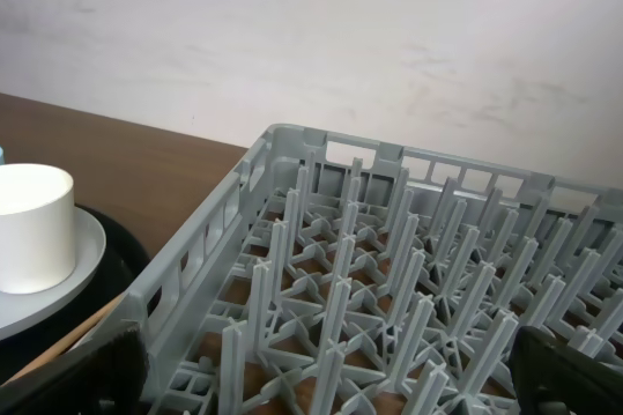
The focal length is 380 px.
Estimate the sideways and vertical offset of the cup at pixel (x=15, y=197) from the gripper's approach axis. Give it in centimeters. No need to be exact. left: 25 centimeters / down: 5 centimeters
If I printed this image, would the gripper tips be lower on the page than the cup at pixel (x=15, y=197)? yes
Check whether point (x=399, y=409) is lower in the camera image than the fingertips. yes
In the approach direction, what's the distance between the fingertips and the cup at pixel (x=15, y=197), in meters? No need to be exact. ~0.20 meters
